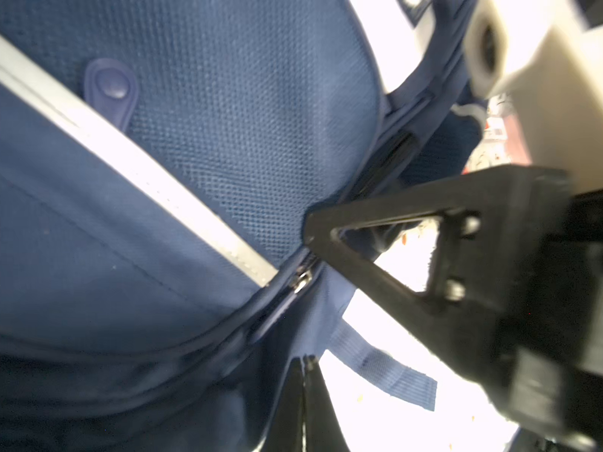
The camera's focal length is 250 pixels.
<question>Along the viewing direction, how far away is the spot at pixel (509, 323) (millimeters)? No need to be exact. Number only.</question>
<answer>75</answer>
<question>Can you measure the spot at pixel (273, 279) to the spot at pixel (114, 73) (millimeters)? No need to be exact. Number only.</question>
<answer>87</answer>
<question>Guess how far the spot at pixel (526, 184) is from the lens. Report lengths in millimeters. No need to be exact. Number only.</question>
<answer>77</answer>
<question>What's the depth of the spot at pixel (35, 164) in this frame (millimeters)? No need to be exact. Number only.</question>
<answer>64</answer>
